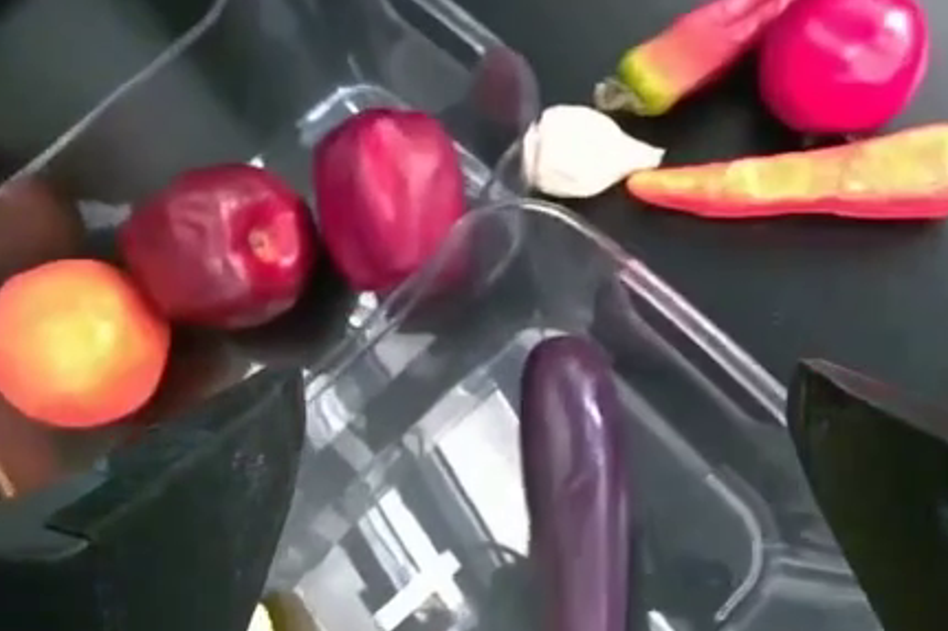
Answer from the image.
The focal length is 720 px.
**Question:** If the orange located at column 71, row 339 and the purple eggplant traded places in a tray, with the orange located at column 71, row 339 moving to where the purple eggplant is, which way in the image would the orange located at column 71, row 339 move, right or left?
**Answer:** right

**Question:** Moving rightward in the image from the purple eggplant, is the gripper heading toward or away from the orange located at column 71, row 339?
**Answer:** away from

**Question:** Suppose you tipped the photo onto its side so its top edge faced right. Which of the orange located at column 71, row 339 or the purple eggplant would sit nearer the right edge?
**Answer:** the orange

